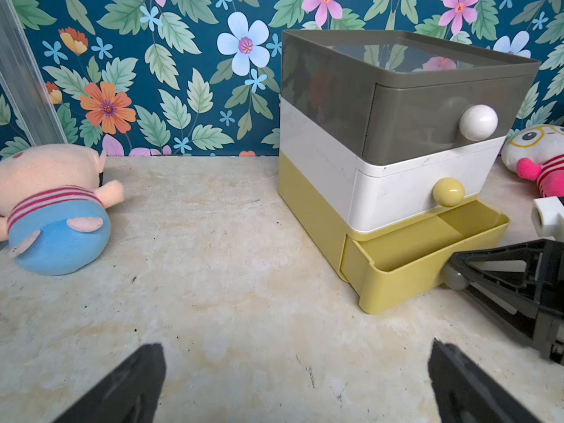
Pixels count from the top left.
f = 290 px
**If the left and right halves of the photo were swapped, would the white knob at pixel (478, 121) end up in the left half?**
yes

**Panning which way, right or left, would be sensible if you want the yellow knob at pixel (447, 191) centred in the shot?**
right

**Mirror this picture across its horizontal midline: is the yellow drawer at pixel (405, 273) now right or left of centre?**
right

